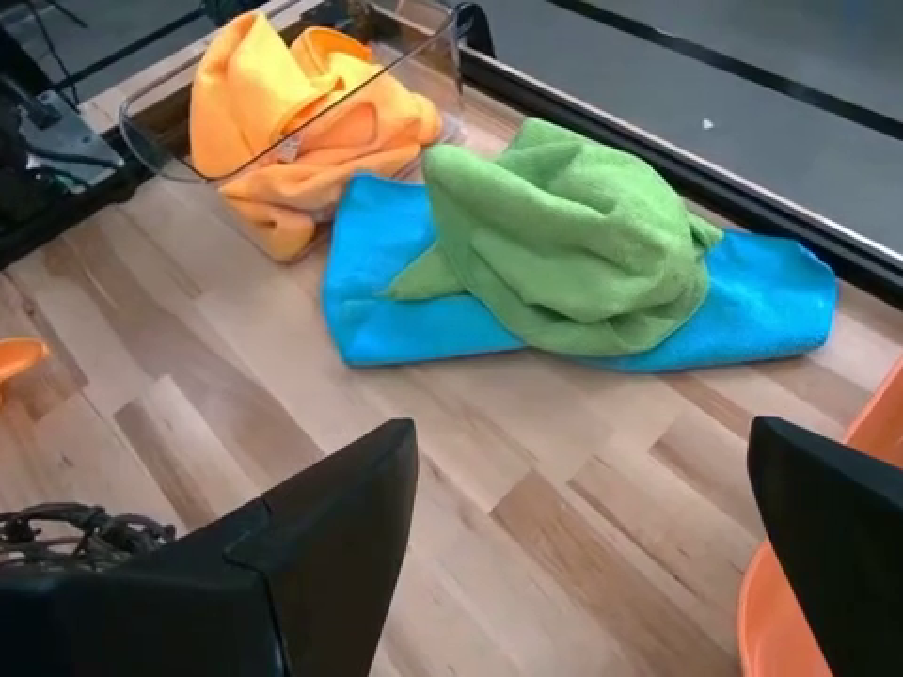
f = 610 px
Depth of the blue towel at (762, 318) from the viewer? Use a full sentence. Answer: The blue towel at (762, 318) has a depth from the camera of 39.3 cm.
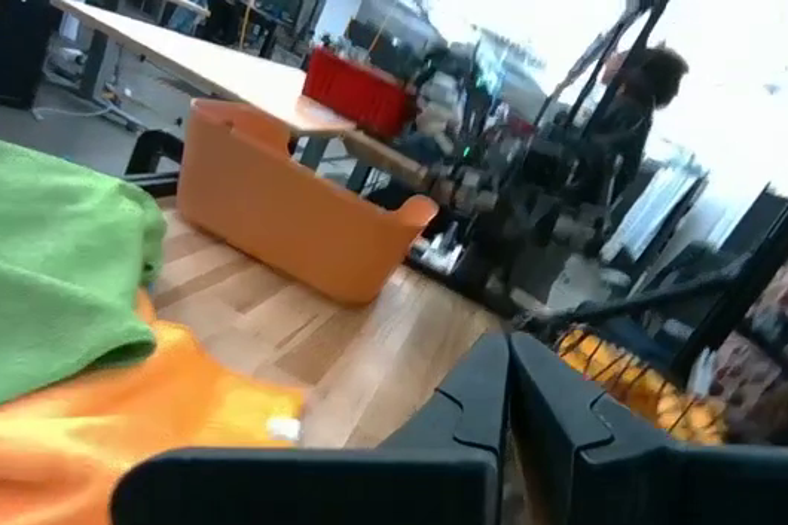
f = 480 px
Depth of the orange microfiber towel at (75, 432) from the viewer? Use a full sentence. Answer: The orange microfiber towel at (75, 432) has a depth from the camera of 22.4 cm.
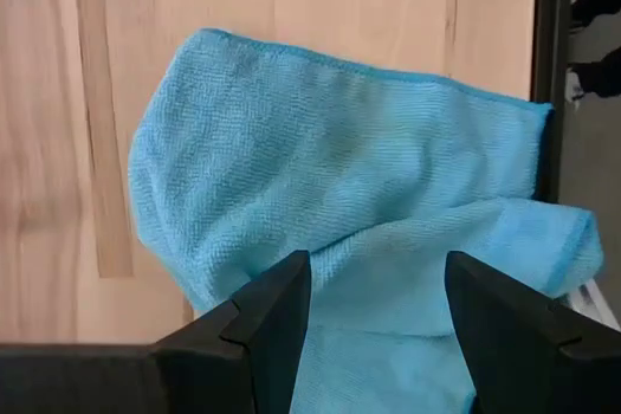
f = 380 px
Depth of the blue towel at (328, 155) from the viewer? Use a full sentence. Answer: The blue towel at (328, 155) has a depth from the camera of 18.5 cm.
